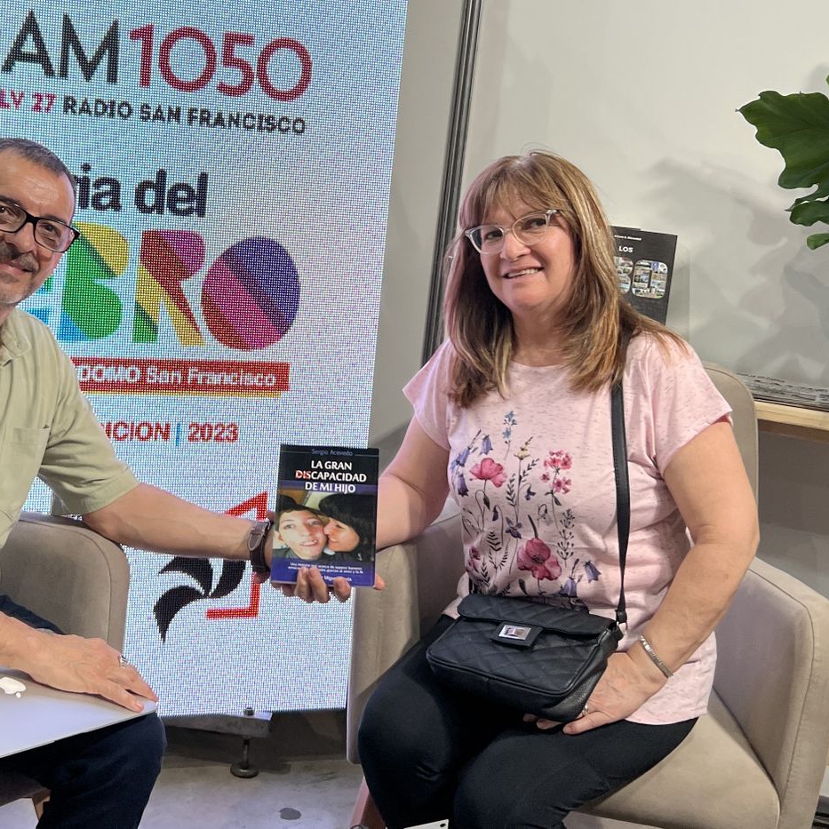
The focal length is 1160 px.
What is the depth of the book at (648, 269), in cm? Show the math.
Edges: (660, 232), (660, 323)
Physical size ≈ 22.1 cm
Apparent size = 323 - 232 = 91 px
Distance from the camera = focal length × physical size / apparent size = 1160 × 22.1 / 91 = 281.7 cm
